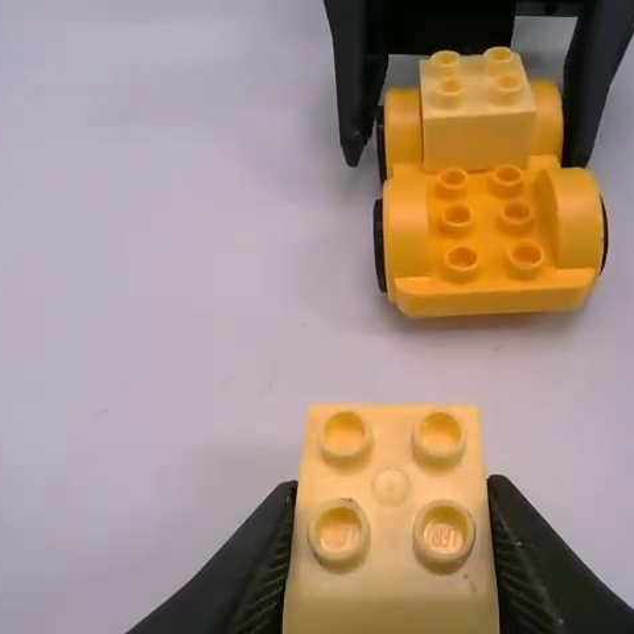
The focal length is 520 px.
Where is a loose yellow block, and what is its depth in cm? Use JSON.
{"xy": [391, 581], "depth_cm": 7.6}
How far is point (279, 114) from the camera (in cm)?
21.8
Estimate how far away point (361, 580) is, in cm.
7.6
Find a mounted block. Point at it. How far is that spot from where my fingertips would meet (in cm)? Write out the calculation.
Where the fingertips would meet: pixel (396, 509), depth ≈ 9.5 cm
Mounted block: pixel (477, 134), depth ≈ 14.3 cm
Ahead = object depth - fingertip depth = 14.3 - 9.5 = 4.8 cm
Right of the fingertips ≈ 2.3 cm
Down from the fingertips ≈ -8.7 cm
Straight-line distance = sqrt(ahead^2 + right^2 + down^2) = sqrt(4.8^2 + 2.3^2 + (-8.7)^2) = 10.2 cm
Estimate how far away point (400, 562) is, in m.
0.078
